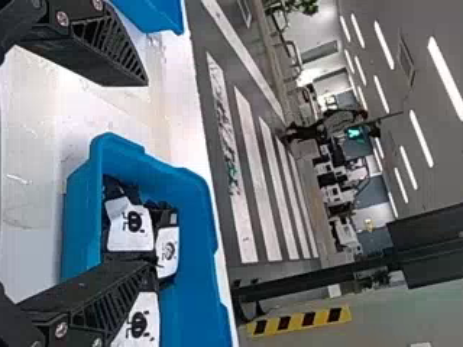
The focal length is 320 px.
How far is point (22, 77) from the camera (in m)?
0.346
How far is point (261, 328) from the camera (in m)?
2.337
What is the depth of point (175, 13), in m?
0.640
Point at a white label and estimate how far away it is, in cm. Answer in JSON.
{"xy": [130, 233], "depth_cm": 35.3}
